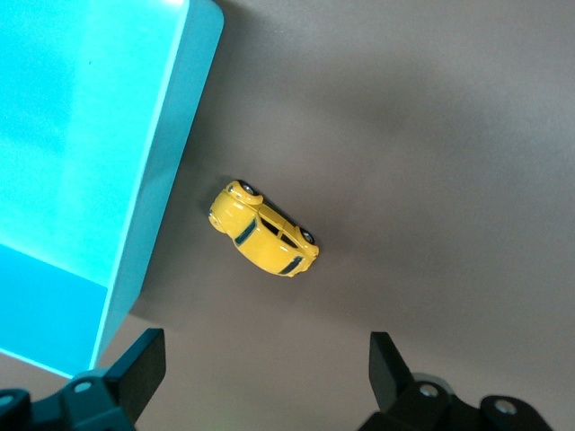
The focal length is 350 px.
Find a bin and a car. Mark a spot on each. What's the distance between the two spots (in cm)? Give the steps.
Bin: pixel (91, 135), depth ~ 30.3 cm
Car: pixel (264, 241), depth ~ 29.5 cm
Difference in the image plane ~ 17.9 cm
Depth difference = 30.3 - 29.5 = 0.8 cm
Total distance = sqrt(difference in the image plane**2 + depth difference**2) = sqrt(17.9**2 + 0.8**2) = 17.9 cm
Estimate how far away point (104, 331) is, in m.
0.278
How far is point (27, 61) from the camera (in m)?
0.282
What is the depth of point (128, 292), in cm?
31.1
